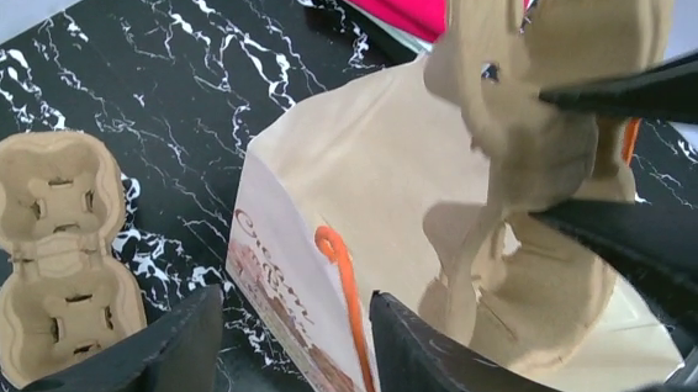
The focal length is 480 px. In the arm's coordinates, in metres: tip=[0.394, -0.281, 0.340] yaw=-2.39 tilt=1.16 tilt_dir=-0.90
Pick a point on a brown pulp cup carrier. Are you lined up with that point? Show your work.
Brown pulp cup carrier: at (52, 197)
Spot straight below the gripper: (243, 354)
Offset right in the picture ≈ -0.180 m
Offset up in the picture ≈ 0.133 m
Picture right, in the arm's axes = (cos(yaw), sin(yaw)) = (cos(-2.39), sin(-2.39)) = (-0.731, -0.683)
Picture up, in the arm's axes = (-sin(yaw), cos(yaw)) = (0.683, -0.731)
Move = offset right · picture right + offset up · picture up = -0.180 · (-0.731, -0.683) + 0.133 · (0.683, -0.731) = (0.222, 0.026) m
New position = tip + move = (0.394, -0.281) + (0.222, 0.026) = (0.616, -0.255) m
Distance to move = √(0.222² + 0.026²) = 0.224 m
Lined up (within 0.02 m)? 0.224 ≥ 0.02, so no
